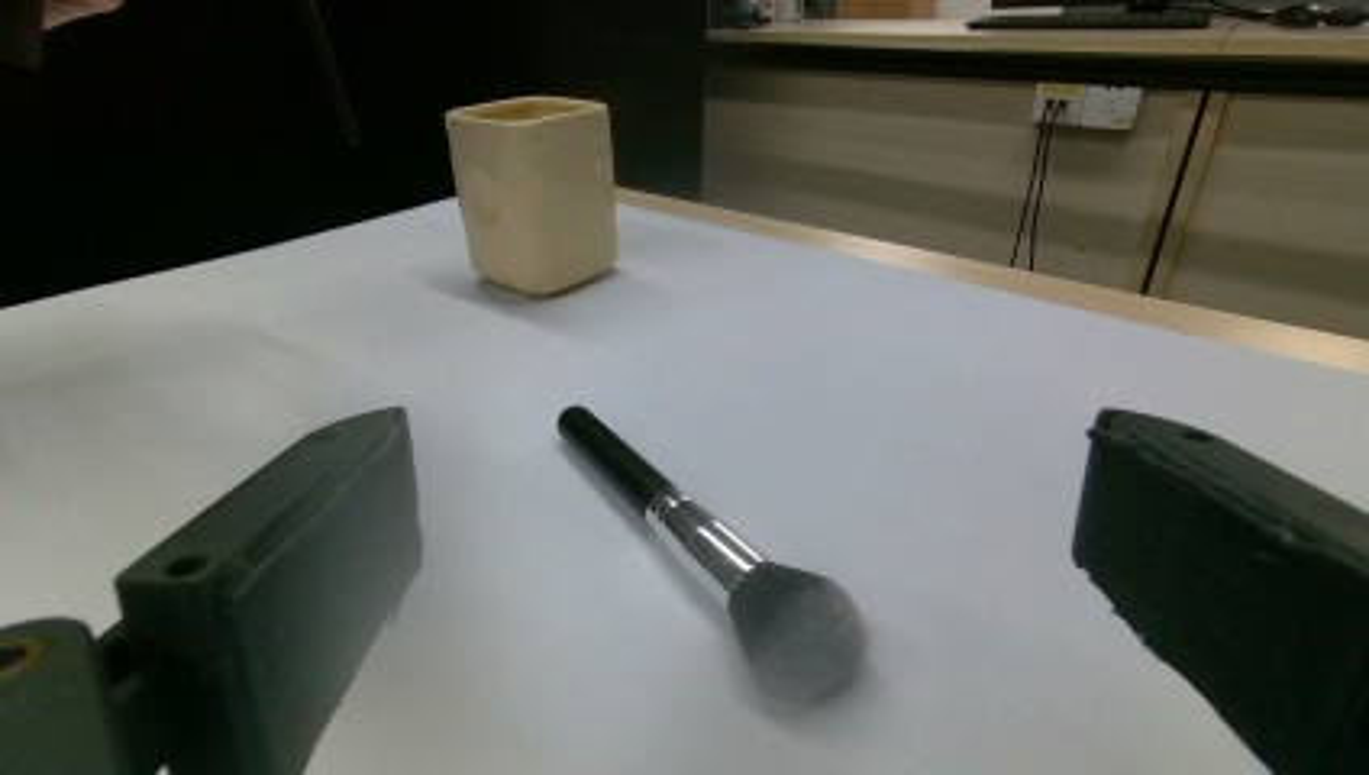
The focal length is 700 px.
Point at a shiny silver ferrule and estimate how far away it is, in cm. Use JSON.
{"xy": [711, 550], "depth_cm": 22.2}
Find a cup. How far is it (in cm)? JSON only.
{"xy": [531, 143], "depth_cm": 39.7}
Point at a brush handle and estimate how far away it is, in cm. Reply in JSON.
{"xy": [640, 482], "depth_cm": 25.6}
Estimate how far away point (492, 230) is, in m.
0.436
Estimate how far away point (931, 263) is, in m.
0.538
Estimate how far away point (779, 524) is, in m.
0.255
